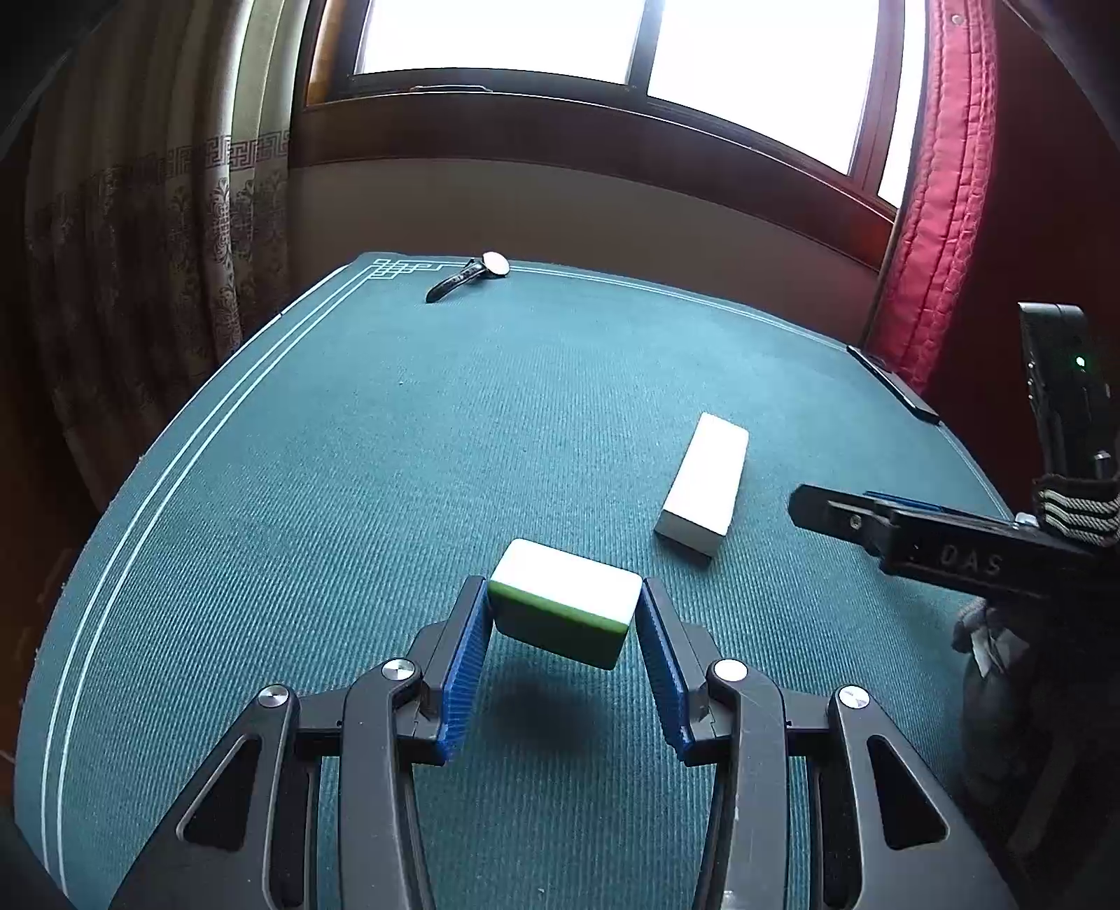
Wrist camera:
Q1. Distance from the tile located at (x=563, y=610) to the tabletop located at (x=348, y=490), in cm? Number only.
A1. 12

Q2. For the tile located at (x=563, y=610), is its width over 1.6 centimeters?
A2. Yes

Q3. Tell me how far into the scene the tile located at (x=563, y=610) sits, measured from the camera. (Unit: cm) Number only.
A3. 10

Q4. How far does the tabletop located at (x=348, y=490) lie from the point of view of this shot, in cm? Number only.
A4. 17

